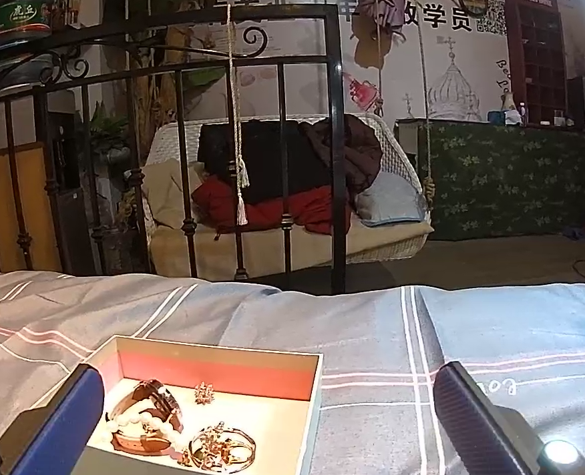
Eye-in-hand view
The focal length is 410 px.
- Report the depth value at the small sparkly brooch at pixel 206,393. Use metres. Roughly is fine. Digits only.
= 0.34
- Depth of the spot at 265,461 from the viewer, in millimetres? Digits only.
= 268
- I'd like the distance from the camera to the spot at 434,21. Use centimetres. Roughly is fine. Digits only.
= 247
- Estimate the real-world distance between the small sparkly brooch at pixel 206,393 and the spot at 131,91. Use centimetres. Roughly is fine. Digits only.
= 204
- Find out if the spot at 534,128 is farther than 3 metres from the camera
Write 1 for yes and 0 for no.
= 0
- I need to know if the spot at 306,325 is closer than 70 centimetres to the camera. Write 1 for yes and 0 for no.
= 1
